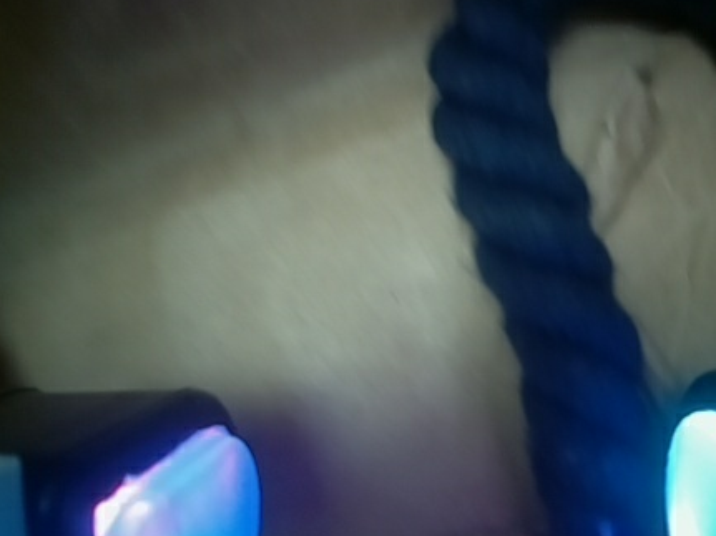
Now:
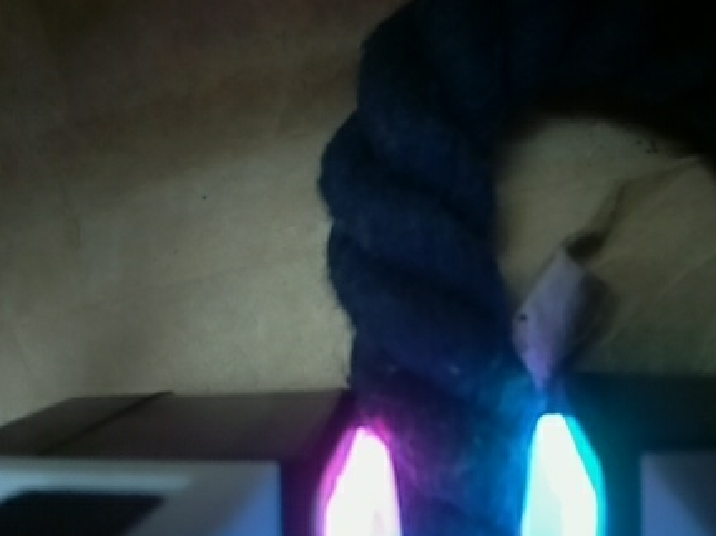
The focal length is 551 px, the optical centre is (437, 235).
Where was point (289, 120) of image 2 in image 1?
[404, 32]
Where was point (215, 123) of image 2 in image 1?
[350, 39]
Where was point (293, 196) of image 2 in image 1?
[412, 88]
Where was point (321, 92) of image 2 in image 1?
[426, 10]
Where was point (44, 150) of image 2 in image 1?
[223, 69]
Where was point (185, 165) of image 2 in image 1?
[330, 72]
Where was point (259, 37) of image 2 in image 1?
out of view
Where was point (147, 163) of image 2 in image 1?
[301, 73]
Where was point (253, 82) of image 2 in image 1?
[377, 6]
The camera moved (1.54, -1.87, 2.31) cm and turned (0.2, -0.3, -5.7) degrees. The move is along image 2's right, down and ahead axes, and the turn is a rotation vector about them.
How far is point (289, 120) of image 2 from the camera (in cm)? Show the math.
Match in image 1: (404, 32)
Lens distortion: small
With the camera's turn undone = (404, 32) rotated by (-0.2, 0.3, 5.7) degrees = (427, 32)
Parallax in x = 427 - 289 = 138 px
Pixels from centre = 427 - 437 = -10 px
Depth = (focal length × move right - pixels from centre × move ahead) / parallax = (551 × 1.54 - (-10) × 2.31) / 138 = (848.54 - (-23.1)) / 138 = 871.64 / 138 = 6.3 cm
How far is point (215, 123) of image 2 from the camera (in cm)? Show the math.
Match in image 1: (350, 39)
Lens distortion: small
With the camera's turn undone = (350, 39) rotated by (-0.2, 0.3, 5.7) degrees = (373, 34)
Parallax in x = 373 - 215 = 158 px
Pixels from centre = 373 - 437 = -64 px
Depth = (focal length × move right - pixels from centre × move ahead) / parallax = (551 × 1.54 - (-64) × 2.31) / 158 = (848.54 - (-147.84)) / 158 = 996.38 / 158 = 6.3 cm
